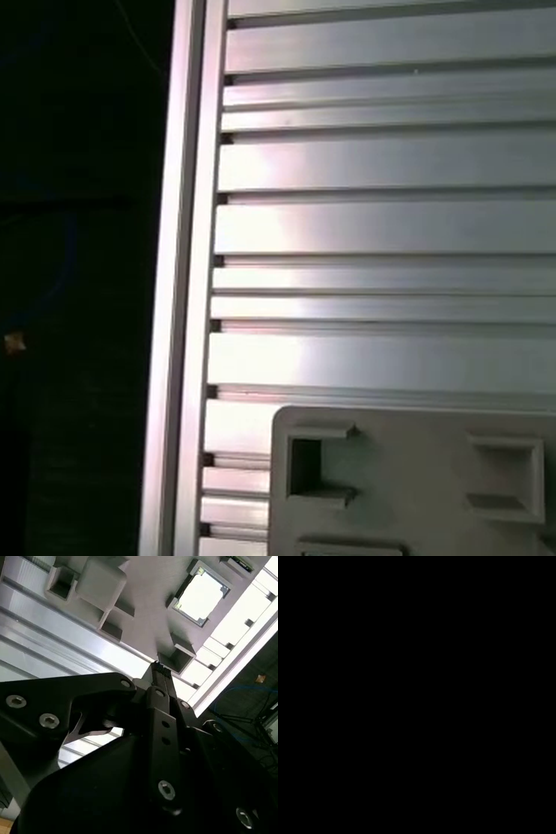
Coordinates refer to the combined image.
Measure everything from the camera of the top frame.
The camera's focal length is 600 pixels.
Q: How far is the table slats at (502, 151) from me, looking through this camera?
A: 13.3 in
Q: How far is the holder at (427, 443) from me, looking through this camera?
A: 12.7 in
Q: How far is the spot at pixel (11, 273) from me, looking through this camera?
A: 51.5 in
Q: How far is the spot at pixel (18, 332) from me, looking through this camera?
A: 50.9 in
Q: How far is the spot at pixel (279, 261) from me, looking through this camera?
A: 13.6 in
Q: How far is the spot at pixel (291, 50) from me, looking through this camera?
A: 13.9 in
